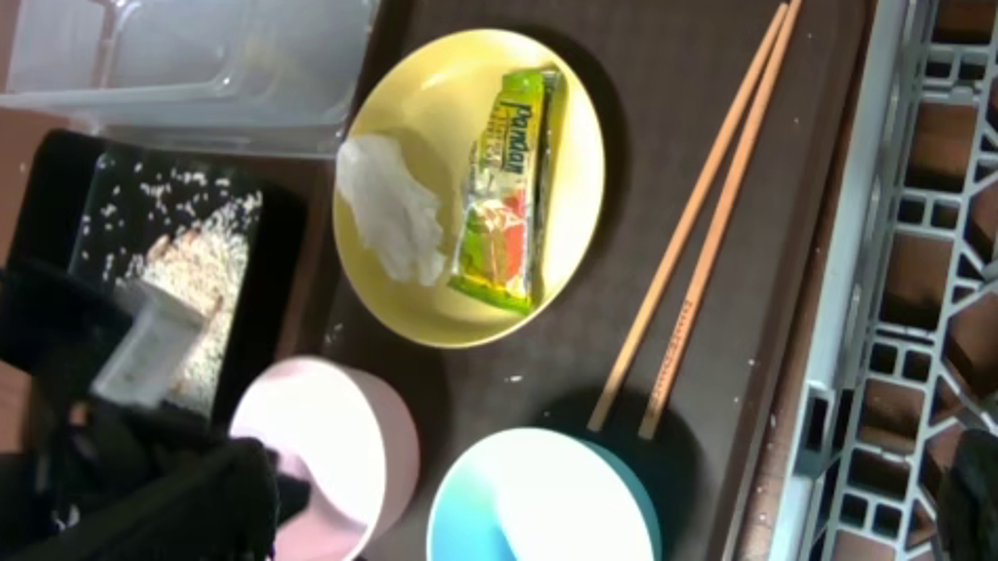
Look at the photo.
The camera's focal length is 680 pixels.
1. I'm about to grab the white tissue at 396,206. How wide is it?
51mm
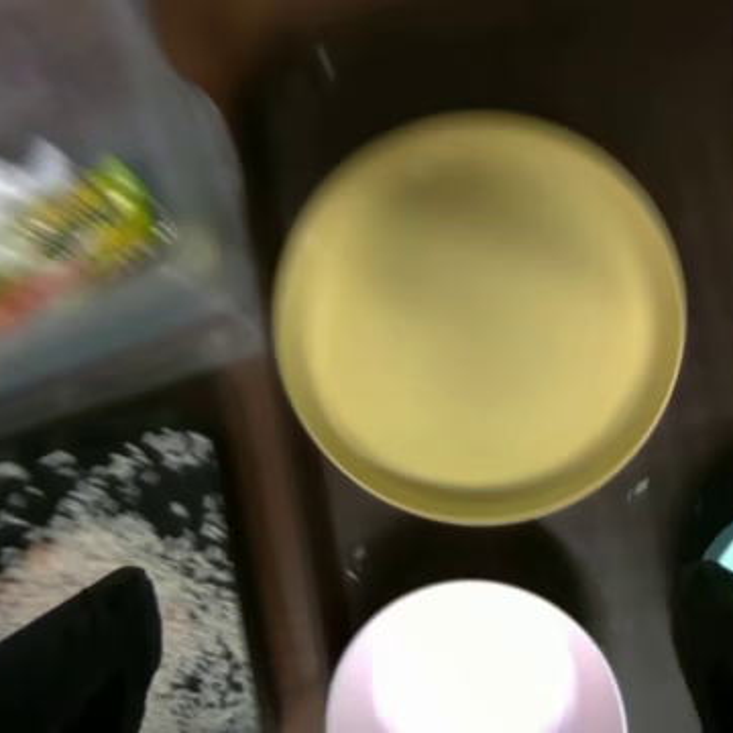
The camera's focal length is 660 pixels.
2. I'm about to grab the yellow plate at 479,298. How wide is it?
185mm
